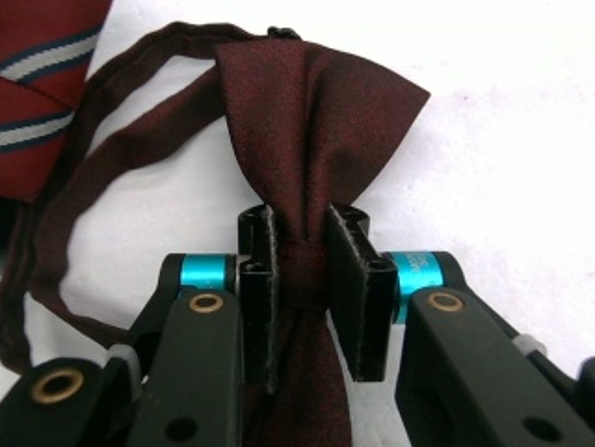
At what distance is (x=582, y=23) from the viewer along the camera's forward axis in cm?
11.9

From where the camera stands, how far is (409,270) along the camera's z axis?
79 mm

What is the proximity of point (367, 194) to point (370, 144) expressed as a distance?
0.030m

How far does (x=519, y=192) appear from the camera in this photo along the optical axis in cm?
11.3

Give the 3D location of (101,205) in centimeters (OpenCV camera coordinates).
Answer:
(-6.3, -0.6, 12.3)

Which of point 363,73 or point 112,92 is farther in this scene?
point 112,92

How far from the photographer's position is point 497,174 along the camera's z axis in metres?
0.114

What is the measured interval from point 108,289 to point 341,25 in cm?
10.9

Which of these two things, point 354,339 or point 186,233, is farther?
point 186,233

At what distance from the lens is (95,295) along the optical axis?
11.8 cm

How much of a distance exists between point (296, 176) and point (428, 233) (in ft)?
0.151

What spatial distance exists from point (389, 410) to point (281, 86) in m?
0.084

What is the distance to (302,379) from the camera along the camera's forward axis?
8.4 cm

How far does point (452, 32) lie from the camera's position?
12.3 centimetres

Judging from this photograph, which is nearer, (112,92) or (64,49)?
(64,49)

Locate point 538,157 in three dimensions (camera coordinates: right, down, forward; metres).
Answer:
(0.064, -0.018, 0.114)

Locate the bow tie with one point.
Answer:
(311,140)

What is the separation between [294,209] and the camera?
8.6 cm
